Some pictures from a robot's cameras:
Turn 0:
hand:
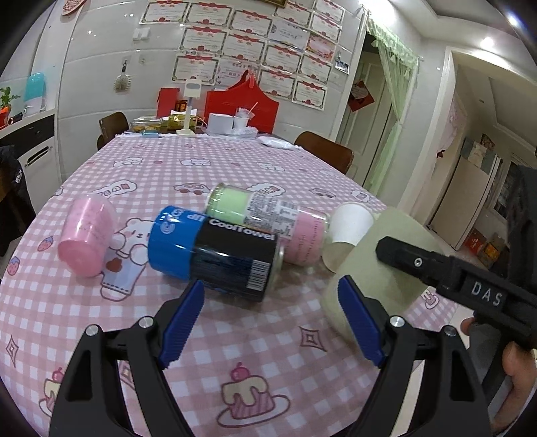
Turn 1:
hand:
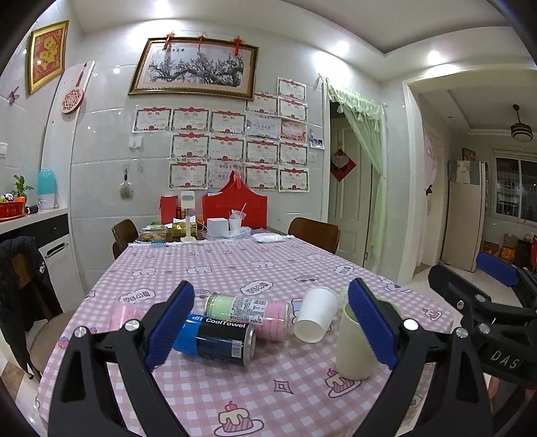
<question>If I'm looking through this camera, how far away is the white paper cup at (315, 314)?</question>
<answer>30.3 centimeters</answer>
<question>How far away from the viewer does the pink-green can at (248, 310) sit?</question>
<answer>29.8 centimeters</answer>
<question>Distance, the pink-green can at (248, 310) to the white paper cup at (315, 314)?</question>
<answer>10.6 centimeters</answer>
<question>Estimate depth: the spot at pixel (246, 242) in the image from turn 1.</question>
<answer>96.3 centimeters</answer>
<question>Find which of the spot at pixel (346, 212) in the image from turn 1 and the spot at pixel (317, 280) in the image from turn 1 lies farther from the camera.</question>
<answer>The spot at pixel (346, 212) in the image from turn 1</answer>
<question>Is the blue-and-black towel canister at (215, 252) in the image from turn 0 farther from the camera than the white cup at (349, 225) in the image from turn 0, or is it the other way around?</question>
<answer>The white cup</answer>
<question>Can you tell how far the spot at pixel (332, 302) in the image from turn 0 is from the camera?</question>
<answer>15.9 centimeters</answer>
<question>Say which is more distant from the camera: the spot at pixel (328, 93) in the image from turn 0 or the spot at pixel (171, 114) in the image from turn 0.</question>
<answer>The spot at pixel (328, 93) in the image from turn 0</answer>
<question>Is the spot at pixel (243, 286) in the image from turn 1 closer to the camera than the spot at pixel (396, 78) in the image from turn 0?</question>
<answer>Yes</answer>
